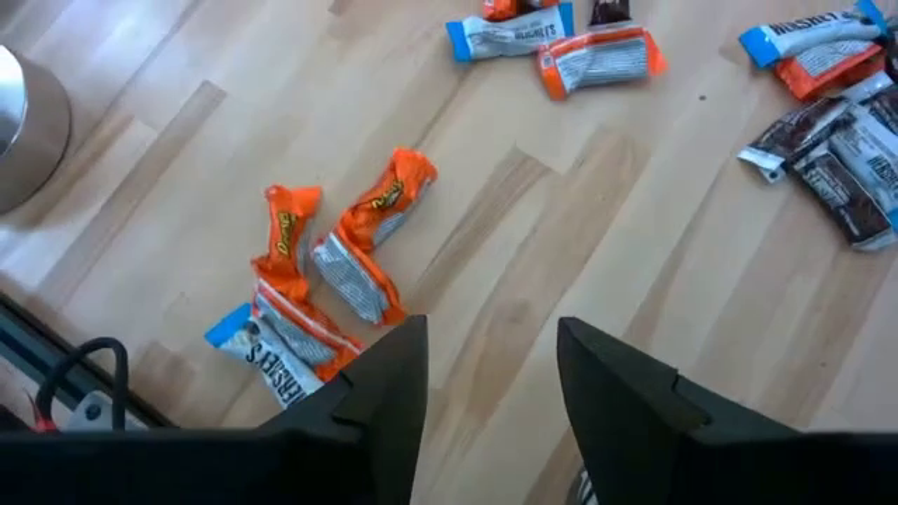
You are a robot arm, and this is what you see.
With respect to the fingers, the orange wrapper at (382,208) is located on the left.
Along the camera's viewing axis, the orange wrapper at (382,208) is twelve inches out.
